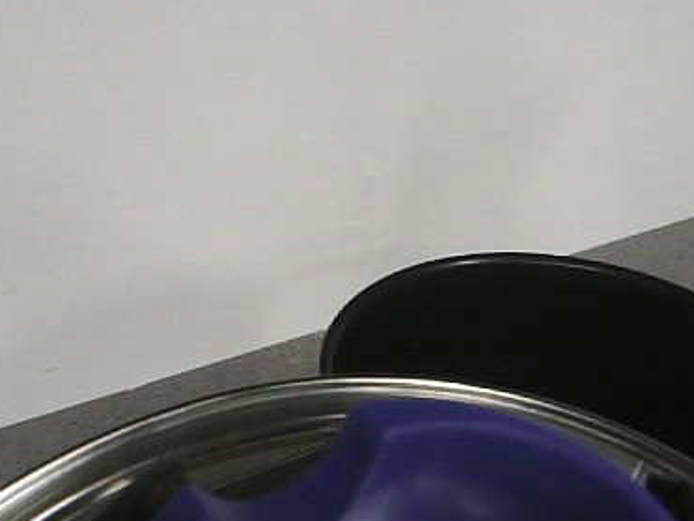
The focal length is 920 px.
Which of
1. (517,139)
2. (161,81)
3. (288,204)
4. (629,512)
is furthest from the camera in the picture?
(517,139)

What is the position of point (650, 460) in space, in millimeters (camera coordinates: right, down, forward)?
(55, 37, 165)

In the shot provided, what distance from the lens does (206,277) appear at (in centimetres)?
51.2

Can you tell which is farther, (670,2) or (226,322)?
(670,2)

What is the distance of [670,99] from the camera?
680mm

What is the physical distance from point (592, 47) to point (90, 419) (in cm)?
39.0

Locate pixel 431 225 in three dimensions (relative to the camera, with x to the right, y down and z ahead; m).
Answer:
(0.055, -0.023, 0.592)

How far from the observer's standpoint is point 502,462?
0.311 feet

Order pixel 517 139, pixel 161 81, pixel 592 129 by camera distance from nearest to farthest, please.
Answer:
pixel 161 81
pixel 517 139
pixel 592 129

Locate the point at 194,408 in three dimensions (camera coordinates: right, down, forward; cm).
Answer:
(-2.8, 2.8, 17.4)

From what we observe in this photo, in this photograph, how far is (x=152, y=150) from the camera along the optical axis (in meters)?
0.459

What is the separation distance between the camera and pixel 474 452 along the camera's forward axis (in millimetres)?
96

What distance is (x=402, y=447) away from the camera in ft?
0.313

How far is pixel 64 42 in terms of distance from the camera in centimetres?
41.5

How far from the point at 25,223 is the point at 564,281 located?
24.7 centimetres

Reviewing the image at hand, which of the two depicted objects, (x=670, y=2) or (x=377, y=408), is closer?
(x=377, y=408)

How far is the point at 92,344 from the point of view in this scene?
48.9 centimetres

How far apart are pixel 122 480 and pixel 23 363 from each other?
0.331 metres

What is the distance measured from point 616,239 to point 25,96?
46.7 centimetres

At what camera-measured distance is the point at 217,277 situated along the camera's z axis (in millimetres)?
515

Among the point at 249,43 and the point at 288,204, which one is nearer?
the point at 249,43

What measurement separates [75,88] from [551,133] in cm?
32.5

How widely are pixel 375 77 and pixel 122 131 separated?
147 mm
